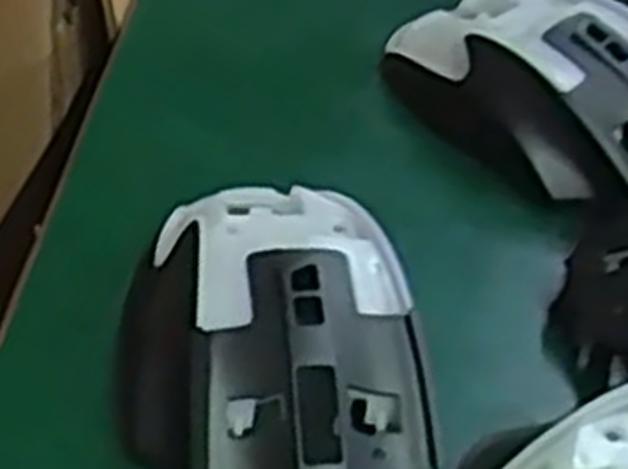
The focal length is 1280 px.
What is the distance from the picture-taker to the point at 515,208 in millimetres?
394

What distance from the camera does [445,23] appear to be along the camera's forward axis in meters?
0.435

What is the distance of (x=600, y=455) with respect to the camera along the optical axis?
29.3 cm

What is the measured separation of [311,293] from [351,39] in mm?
185

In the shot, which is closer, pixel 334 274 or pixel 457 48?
pixel 334 274

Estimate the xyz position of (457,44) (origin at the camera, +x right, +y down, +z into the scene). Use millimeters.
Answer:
(47, -62, 419)

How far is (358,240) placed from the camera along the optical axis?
32.8 centimetres

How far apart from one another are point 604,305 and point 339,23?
0.581 feet

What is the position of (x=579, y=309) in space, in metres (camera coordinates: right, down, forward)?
(0.073, 0.020, 0.361)

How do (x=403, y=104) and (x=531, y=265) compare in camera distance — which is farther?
(x=403, y=104)

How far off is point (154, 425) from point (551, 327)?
122 mm

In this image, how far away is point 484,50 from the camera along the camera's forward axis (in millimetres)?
407

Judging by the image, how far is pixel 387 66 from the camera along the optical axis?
0.441m

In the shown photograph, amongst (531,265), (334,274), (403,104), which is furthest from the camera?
(403,104)

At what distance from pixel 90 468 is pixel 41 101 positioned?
0.673 feet

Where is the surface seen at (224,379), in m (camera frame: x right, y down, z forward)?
(-0.021, 0.034, 0.303)

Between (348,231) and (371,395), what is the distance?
0.047 meters

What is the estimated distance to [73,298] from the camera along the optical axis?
50.1 centimetres

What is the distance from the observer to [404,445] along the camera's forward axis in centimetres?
30.3

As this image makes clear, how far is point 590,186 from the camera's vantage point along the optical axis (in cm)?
39.3

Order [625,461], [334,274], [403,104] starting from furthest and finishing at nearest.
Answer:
[403,104] → [334,274] → [625,461]

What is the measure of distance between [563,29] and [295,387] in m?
0.167

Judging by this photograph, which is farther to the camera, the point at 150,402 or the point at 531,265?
the point at 531,265
